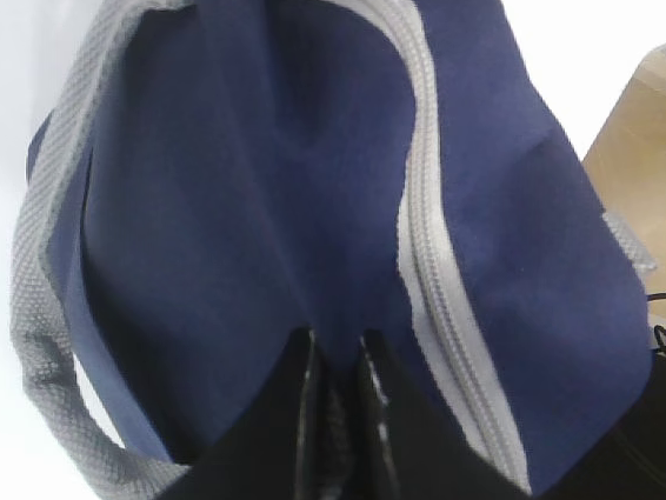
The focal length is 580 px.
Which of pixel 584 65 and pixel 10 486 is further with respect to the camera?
pixel 584 65

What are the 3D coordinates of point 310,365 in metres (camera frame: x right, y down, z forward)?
(-0.004, 0.020, 0.100)

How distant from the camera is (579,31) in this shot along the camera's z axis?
0.400 m

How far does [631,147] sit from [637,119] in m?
0.068

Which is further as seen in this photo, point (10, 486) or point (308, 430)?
point (10, 486)

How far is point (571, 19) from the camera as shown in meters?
0.400

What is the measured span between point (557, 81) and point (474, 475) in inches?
14.76

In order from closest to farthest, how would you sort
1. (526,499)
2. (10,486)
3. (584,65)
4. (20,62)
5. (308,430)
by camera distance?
(526,499)
(308,430)
(20,62)
(10,486)
(584,65)

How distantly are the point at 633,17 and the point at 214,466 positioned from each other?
17.68 inches

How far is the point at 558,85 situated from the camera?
0.391 meters

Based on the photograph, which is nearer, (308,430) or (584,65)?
(308,430)

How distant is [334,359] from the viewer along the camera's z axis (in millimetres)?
110

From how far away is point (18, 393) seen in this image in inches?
12.34

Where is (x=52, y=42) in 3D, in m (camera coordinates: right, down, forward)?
(-0.107, -0.079, 0.217)

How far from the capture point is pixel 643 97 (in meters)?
1.284

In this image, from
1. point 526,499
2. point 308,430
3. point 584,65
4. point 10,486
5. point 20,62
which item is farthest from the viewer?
point 584,65

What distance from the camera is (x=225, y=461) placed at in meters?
0.074

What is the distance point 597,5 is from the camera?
0.405m

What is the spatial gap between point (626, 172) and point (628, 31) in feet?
3.117

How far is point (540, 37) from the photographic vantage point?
0.394 metres

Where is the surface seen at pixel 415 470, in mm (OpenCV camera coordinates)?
(10, 27, 73)

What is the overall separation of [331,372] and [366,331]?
13mm

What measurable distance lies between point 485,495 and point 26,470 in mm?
314
